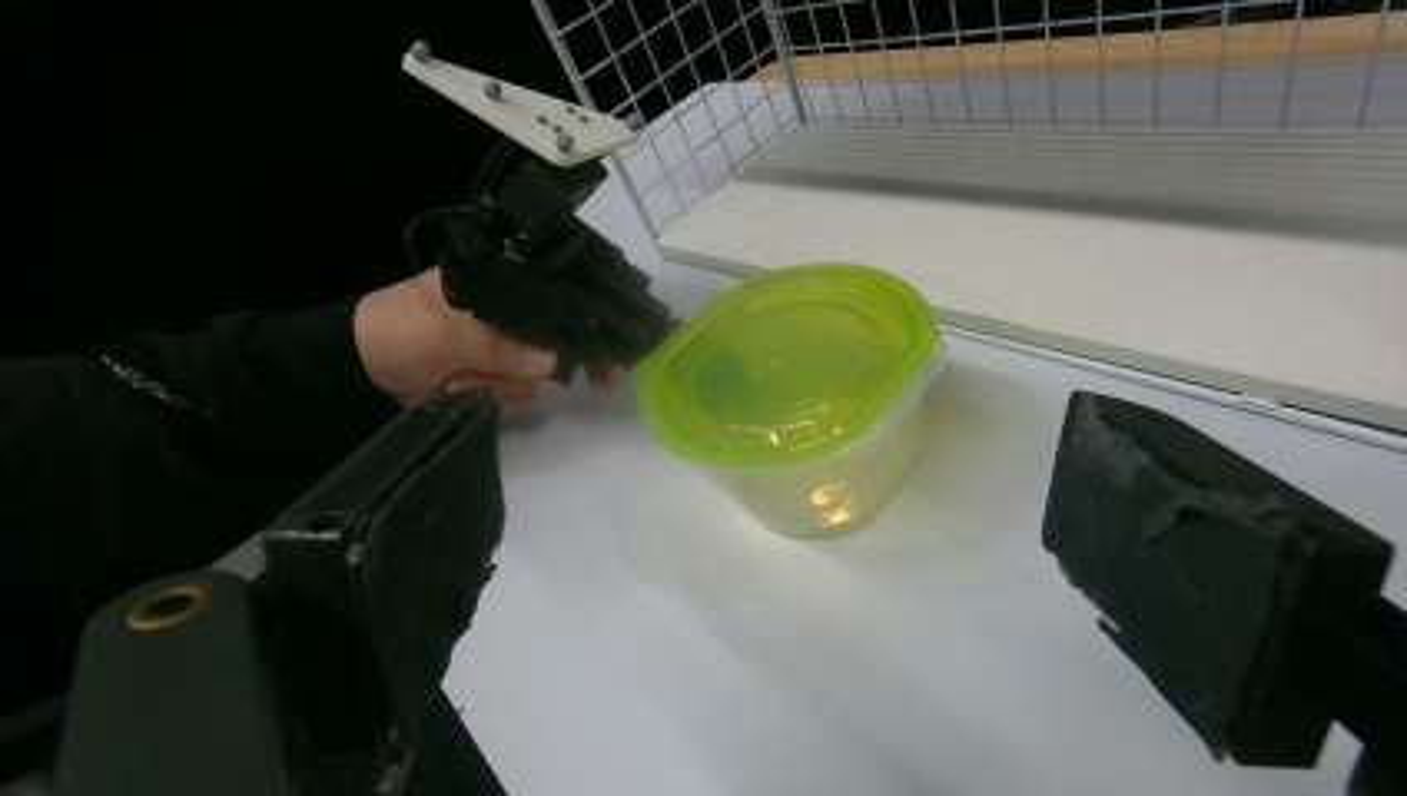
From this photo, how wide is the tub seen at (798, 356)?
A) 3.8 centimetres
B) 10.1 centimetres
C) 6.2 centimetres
B
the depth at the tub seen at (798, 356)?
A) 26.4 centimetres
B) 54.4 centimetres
A
